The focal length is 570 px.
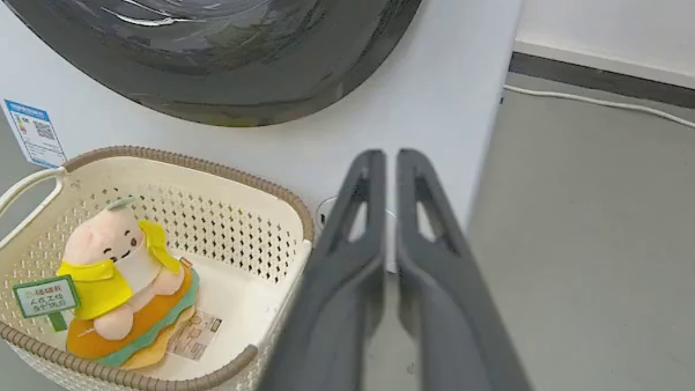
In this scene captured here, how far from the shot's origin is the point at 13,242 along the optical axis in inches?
22.91

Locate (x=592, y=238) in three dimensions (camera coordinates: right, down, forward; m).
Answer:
(0.333, 0.058, 0.771)

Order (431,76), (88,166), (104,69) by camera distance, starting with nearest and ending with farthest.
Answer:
1. (431,76)
2. (104,69)
3. (88,166)

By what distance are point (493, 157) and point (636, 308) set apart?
29.8 cm

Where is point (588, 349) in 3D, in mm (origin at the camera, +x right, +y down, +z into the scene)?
(274, 175, 656)

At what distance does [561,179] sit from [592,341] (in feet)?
0.881

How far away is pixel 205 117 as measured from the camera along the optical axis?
1.801 ft

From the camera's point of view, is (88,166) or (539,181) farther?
(539,181)

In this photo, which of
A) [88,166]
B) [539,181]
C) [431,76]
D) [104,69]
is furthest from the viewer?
[539,181]

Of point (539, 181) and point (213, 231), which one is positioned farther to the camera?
point (539, 181)

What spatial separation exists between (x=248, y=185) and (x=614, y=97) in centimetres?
70.8

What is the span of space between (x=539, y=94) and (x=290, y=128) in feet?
1.940

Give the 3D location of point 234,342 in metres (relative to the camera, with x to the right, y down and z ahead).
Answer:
(-0.123, 0.158, 0.647)

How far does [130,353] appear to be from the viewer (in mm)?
591

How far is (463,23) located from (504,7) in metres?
0.035

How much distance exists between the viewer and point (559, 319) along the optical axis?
68.4 centimetres

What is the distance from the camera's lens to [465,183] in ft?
1.784

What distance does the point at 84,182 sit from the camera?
0.645m

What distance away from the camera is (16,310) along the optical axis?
1.866 feet

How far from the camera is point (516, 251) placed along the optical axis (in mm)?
752

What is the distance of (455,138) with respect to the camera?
1.681ft

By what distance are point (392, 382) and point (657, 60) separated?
0.708 meters

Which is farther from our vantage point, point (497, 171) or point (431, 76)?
point (497, 171)
